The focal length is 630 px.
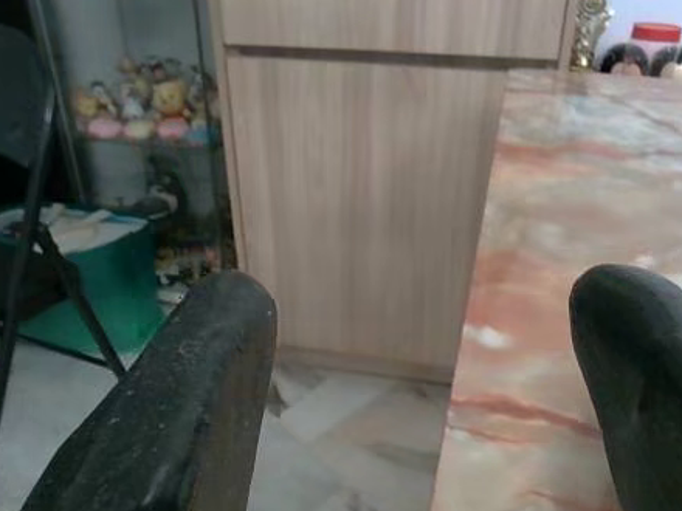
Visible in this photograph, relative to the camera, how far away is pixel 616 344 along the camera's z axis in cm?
8.5

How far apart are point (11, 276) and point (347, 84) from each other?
0.58 meters

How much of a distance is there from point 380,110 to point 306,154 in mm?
156

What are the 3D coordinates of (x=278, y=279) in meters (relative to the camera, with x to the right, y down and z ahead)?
(-0.121, 0.048, 1.245)

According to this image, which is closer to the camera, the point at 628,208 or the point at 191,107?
the point at 628,208

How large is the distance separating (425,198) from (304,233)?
0.24m

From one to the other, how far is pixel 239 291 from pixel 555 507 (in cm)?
16.0

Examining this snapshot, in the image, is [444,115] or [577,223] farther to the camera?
[444,115]

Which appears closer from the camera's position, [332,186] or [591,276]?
[591,276]

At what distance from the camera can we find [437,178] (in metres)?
1.06

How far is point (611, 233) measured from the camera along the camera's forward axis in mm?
390

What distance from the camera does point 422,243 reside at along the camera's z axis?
1128mm

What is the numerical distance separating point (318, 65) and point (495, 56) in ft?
0.93

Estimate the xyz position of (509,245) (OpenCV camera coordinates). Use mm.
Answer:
(103, -6, 375)

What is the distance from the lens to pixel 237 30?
103.7cm

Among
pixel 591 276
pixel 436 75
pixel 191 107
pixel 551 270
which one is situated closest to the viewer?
pixel 591 276

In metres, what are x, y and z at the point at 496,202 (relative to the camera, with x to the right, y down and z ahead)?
(0.111, -0.038, 0.437)

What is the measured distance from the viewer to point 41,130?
89.2 centimetres

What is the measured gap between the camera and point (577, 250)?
370mm

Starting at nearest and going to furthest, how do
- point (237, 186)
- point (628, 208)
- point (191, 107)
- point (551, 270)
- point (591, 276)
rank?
point (591, 276) < point (551, 270) < point (628, 208) < point (237, 186) < point (191, 107)

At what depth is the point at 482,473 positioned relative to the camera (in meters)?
0.22

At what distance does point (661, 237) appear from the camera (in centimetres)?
38.4

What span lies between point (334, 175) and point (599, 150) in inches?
24.53
